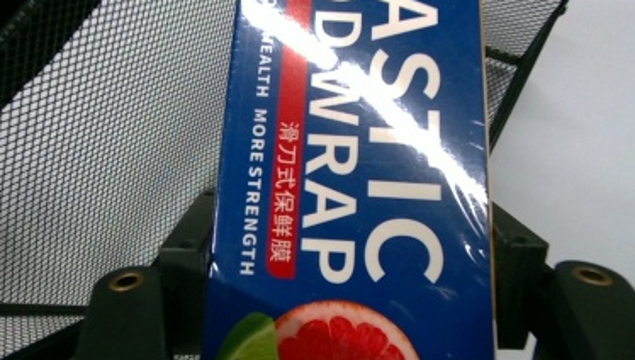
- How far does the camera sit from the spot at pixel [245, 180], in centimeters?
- It's about 7 cm away.
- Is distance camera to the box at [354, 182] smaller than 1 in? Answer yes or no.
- No.
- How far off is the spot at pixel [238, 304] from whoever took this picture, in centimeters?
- About 7 cm from the camera.
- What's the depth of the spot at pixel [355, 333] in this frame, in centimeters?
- It's 7 cm away.
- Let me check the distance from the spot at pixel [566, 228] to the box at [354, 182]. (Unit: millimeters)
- It's about 213 mm.
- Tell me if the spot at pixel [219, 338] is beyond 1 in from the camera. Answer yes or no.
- Yes.
